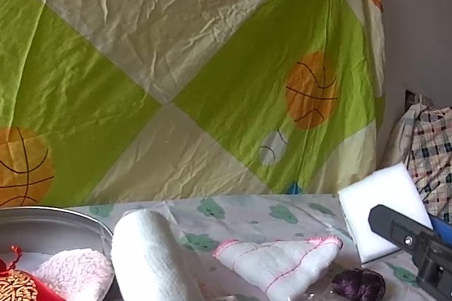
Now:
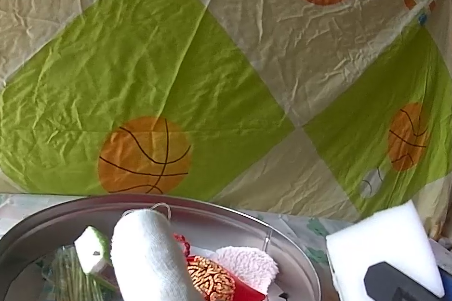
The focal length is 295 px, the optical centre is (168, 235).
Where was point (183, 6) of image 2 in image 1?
[22, 8]
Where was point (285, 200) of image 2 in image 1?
[171, 184]
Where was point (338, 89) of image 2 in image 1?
[208, 52]
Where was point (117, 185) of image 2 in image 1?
out of view
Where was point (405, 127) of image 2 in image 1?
[306, 80]
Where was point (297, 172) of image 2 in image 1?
[177, 152]
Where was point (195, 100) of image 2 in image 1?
[44, 100]
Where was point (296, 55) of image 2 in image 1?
[150, 26]
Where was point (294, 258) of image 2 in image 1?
hidden
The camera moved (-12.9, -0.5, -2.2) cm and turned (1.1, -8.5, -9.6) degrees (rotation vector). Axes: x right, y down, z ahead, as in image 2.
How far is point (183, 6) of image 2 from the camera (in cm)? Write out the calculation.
Match in image 1: (22, 8)
Lens distortion: too large to triangulate
Depth by eye ~ 33.6 cm
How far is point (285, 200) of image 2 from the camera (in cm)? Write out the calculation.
Match in image 1: (171, 184)
Lens distortion: too large to triangulate
Depth by eye ~ 52.4 cm
